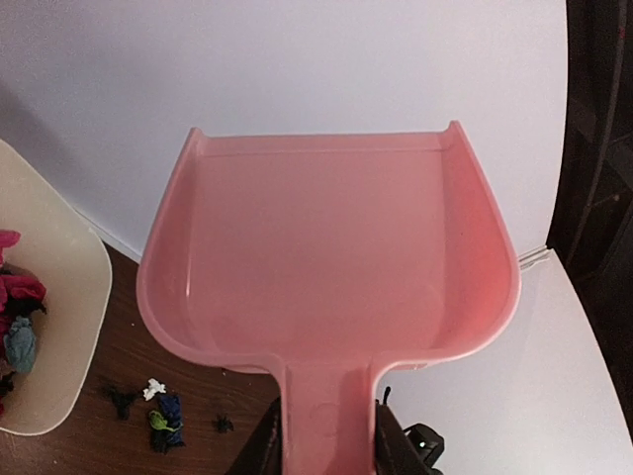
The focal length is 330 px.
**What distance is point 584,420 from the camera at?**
63.5 cm

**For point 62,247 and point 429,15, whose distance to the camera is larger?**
point 429,15

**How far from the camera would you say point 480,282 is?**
12.5 cm

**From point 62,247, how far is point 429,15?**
54.5 cm

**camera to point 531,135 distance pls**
57.4 cm

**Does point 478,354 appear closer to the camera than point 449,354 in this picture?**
no

